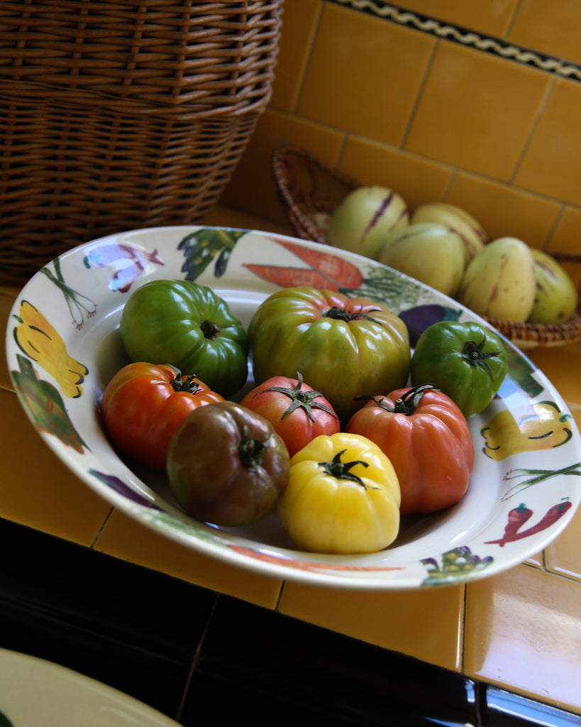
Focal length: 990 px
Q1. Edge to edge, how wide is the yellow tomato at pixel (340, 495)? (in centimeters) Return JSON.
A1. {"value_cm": 6.6}

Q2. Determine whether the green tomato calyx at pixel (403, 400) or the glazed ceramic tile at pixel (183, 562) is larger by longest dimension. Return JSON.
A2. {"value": "glazed ceramic tile"}

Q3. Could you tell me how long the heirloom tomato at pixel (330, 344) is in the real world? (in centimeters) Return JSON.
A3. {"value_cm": 10.3}

